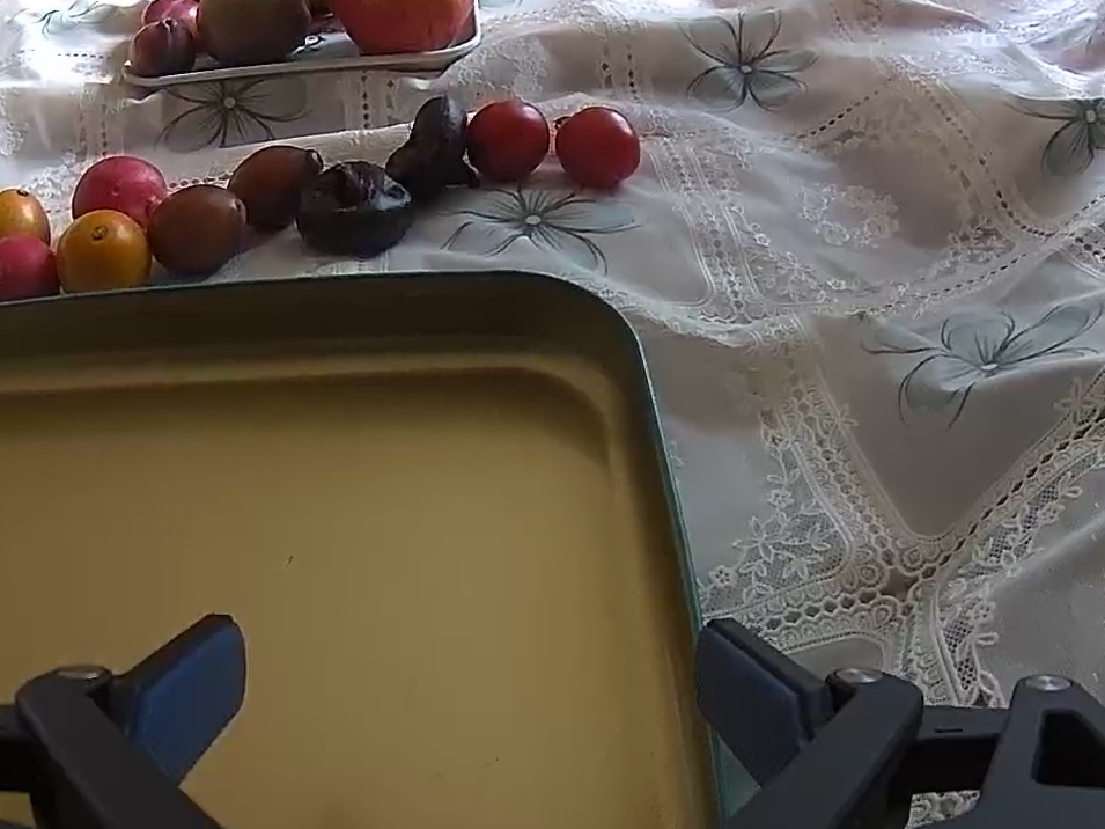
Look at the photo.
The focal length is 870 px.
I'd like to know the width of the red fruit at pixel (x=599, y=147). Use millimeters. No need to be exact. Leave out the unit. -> 33
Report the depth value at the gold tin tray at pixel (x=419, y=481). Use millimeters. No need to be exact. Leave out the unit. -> 247
